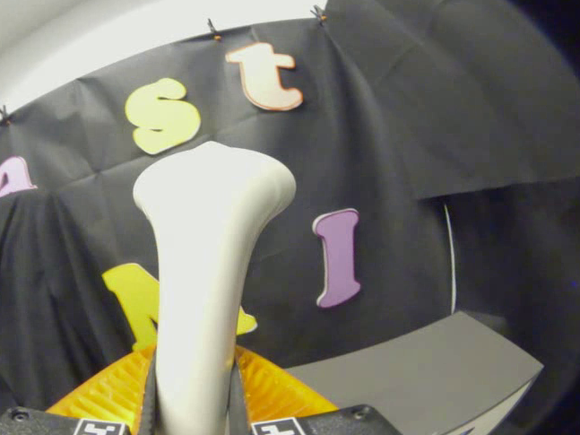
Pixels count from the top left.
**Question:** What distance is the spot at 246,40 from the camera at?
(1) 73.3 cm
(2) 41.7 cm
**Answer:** 1

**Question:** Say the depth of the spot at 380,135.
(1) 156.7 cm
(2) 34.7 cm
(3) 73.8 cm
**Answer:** 3

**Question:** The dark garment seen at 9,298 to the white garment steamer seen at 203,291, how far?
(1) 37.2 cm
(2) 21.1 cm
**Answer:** 1

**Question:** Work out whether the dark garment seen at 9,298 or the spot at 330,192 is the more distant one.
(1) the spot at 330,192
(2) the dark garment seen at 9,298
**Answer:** 1

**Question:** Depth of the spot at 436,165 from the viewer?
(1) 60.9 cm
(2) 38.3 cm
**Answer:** 1

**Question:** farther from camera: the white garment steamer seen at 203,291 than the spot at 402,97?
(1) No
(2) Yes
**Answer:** 1

